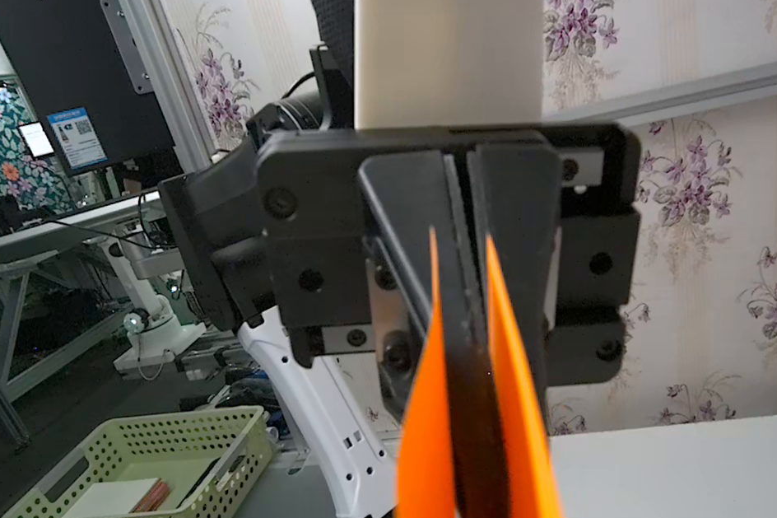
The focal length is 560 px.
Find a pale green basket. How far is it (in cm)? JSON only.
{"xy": [169, 444], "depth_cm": 89.3}
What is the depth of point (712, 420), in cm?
79.7
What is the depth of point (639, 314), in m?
0.745
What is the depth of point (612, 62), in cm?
62.2
